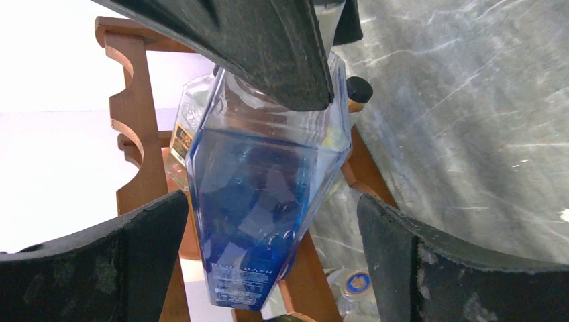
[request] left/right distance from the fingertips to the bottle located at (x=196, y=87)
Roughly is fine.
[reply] Roughly 4 inches to the left.
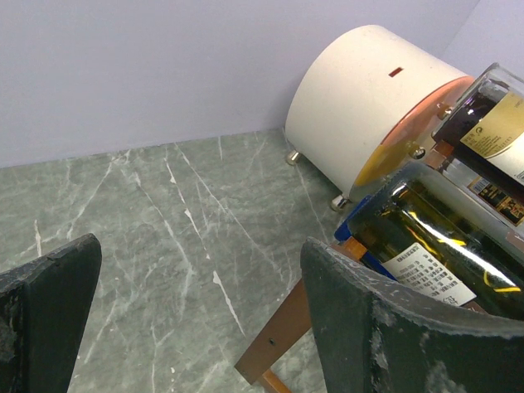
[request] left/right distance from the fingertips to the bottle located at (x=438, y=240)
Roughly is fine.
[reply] Roughly 6 inches to the right.
